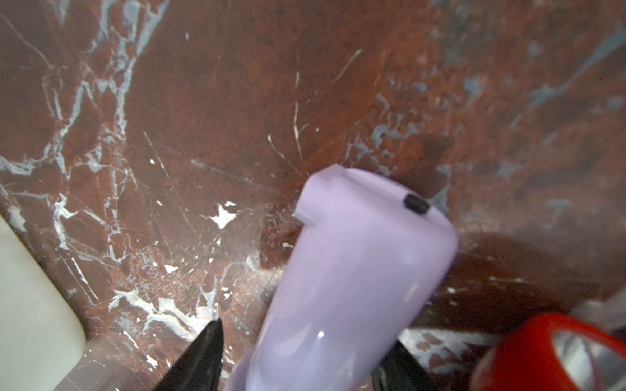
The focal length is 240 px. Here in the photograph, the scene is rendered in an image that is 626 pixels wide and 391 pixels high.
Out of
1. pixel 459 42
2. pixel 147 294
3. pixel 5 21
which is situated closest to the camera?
pixel 459 42

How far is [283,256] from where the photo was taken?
0.334ft

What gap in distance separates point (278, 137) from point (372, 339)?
0.205 feet

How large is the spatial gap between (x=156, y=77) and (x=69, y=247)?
129 mm

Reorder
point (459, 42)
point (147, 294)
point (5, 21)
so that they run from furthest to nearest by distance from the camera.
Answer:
1. point (147, 294)
2. point (5, 21)
3. point (459, 42)

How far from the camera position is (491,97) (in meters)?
0.066

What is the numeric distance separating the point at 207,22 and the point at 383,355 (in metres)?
0.106

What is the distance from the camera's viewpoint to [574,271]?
7.8 cm

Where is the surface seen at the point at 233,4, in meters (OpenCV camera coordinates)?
(-0.024, -0.053, 0.070)

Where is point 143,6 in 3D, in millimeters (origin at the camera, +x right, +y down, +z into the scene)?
(-57, -59, 76)

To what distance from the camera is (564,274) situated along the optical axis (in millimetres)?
79

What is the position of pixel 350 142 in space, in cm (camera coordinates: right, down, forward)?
(1.2, -1.6, 7.8)

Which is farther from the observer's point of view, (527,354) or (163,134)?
(163,134)

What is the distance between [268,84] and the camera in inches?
3.03

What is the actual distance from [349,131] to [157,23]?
0.238 ft

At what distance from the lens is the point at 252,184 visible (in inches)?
3.62

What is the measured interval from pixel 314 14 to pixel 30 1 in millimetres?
112

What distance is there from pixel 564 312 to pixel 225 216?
0.122 m

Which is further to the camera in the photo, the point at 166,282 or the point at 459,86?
the point at 166,282

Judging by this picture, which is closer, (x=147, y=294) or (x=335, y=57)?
(x=335, y=57)

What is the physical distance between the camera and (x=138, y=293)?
0.138 metres

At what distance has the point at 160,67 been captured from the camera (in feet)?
0.270

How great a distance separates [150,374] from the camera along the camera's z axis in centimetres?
17.4
